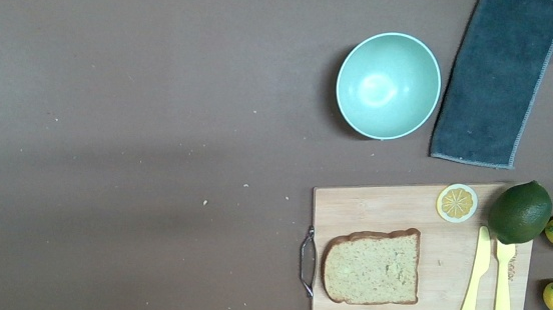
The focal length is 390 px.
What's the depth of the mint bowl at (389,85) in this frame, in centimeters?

53.1 cm.

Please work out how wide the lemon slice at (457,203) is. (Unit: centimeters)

6.0 cm.

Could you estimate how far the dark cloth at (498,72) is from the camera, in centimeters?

53.3 cm.

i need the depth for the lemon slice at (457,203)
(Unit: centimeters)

56.2 cm.

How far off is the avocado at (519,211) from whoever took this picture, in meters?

0.508 m.

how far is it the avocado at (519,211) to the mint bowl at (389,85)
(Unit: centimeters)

23.9 cm.

